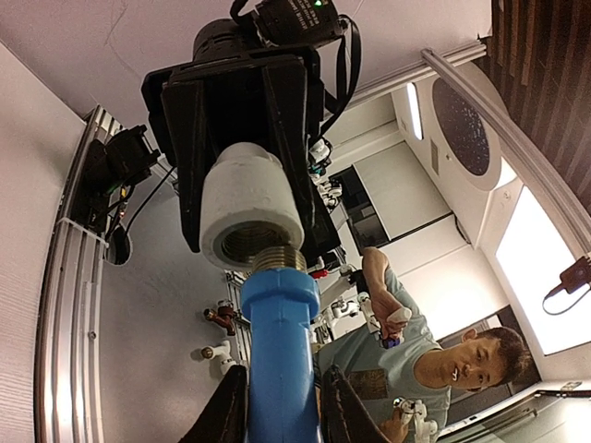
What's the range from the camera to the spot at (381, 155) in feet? 18.6ft
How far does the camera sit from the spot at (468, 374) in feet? 2.4ft
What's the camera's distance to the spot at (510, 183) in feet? 9.0ft
